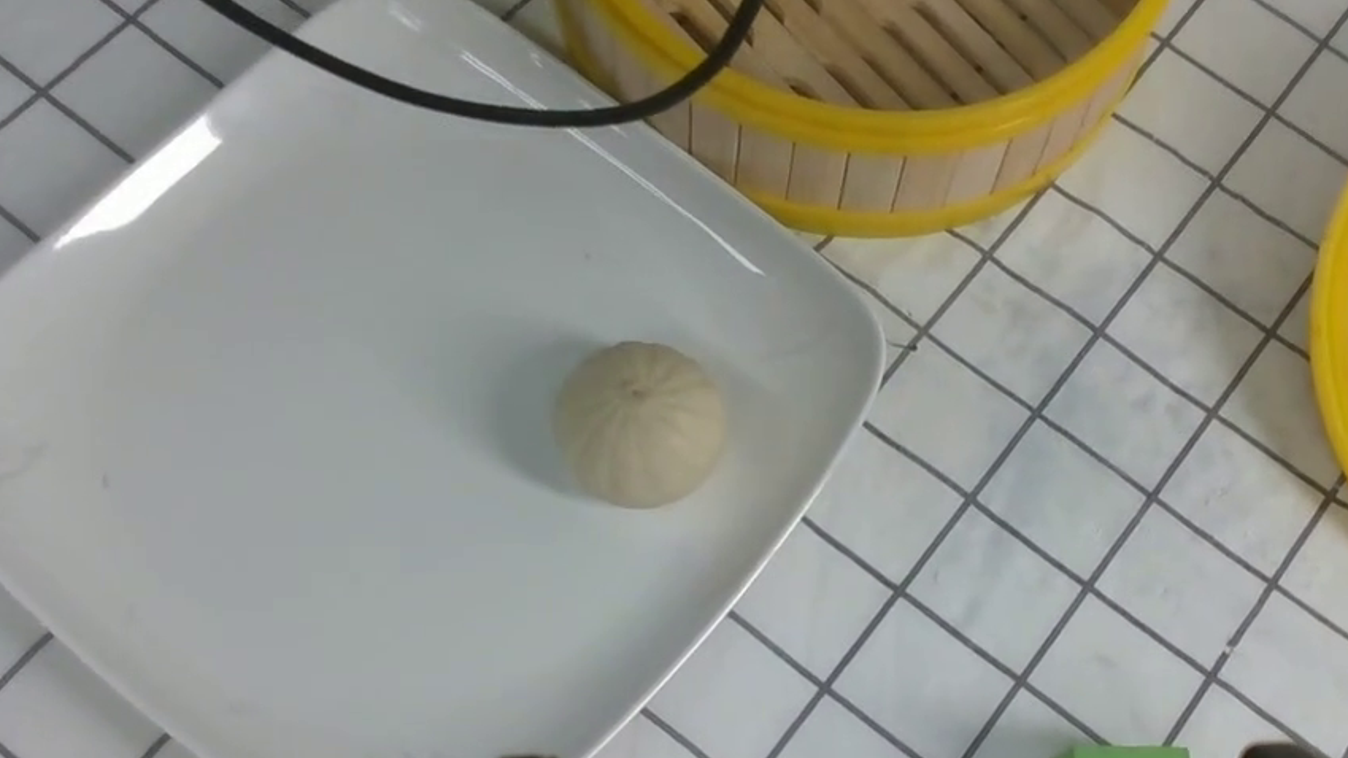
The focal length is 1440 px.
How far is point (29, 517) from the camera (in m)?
0.439
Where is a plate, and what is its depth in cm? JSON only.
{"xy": [224, 415], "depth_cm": 45.9}
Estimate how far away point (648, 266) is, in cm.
48.9
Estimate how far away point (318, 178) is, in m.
0.492
